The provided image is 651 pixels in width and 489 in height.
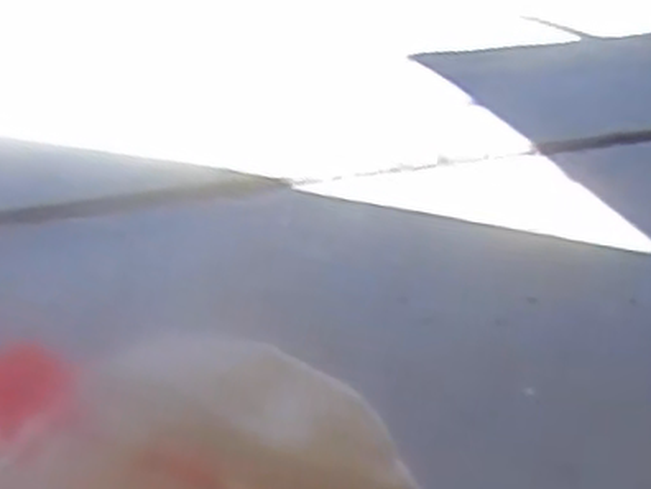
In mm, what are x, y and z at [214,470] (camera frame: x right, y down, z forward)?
(-42, 88, 399)

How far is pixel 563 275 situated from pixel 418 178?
0.443m

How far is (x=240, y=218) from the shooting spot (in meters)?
1.605

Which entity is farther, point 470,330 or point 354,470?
point 470,330

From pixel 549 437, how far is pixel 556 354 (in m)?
0.153

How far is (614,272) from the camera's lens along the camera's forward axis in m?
1.451

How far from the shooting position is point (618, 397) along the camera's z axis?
3.914 ft

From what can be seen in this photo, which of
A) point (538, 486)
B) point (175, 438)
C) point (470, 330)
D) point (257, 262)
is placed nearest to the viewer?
point (175, 438)

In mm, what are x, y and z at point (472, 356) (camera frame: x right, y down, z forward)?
(192, 146, 1253)

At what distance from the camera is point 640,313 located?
133.5 centimetres

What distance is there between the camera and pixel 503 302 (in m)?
1.351

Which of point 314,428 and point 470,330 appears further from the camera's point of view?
point 470,330

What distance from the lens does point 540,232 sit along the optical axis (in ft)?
5.315

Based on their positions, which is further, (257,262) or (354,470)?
(257,262)

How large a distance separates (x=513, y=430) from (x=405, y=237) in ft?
1.475

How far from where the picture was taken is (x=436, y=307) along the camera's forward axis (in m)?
1.333

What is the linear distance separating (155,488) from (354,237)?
115.8 centimetres

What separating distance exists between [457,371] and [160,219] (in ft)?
1.924

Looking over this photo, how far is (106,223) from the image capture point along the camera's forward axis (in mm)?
1560

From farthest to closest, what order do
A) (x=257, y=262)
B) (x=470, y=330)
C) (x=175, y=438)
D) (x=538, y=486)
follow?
(x=257, y=262)
(x=470, y=330)
(x=538, y=486)
(x=175, y=438)

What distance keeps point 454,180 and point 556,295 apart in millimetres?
439

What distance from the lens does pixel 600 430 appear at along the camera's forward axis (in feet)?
3.763

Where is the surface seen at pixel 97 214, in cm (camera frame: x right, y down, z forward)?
(-34.2, -4.8, 155.6)
